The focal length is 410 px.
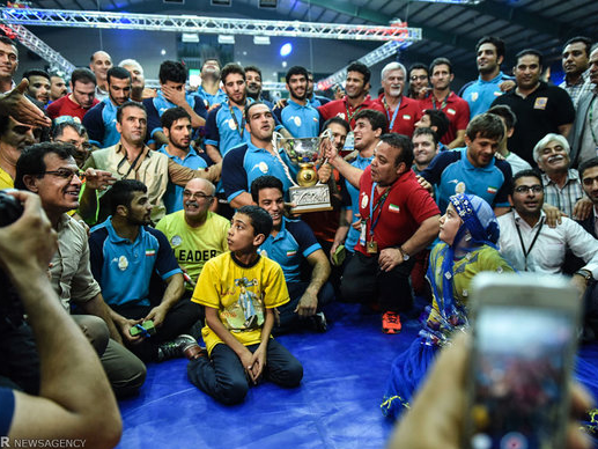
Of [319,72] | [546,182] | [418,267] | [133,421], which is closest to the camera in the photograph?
[133,421]

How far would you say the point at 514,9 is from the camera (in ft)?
37.7

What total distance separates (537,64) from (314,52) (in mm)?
15309

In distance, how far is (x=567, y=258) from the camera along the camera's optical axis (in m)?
3.30

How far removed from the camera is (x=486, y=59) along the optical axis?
4765mm

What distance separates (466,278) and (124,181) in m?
2.45

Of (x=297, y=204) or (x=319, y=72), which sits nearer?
(x=297, y=204)

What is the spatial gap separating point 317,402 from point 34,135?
276 centimetres

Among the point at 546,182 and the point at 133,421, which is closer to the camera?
the point at 133,421

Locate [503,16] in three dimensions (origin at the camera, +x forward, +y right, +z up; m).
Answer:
(11.53, 5.85, 5.92)

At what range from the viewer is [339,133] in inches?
167

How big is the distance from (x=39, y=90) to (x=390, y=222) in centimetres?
459

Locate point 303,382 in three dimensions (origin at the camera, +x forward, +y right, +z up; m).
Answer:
(2.59, 0.03, -1.01)

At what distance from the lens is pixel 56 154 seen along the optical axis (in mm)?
2284

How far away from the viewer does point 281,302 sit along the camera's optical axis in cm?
281

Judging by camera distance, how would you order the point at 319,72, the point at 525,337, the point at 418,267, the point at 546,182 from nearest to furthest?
the point at 525,337 → the point at 546,182 → the point at 418,267 → the point at 319,72

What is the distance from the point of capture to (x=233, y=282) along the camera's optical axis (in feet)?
8.93

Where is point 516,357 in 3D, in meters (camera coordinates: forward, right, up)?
(0.38, 0.21, -0.13)

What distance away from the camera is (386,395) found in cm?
223

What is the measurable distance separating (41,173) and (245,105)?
2.68 metres

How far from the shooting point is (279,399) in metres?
2.39

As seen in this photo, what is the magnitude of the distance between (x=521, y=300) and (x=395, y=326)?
124 inches

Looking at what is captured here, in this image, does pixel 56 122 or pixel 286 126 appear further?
pixel 286 126
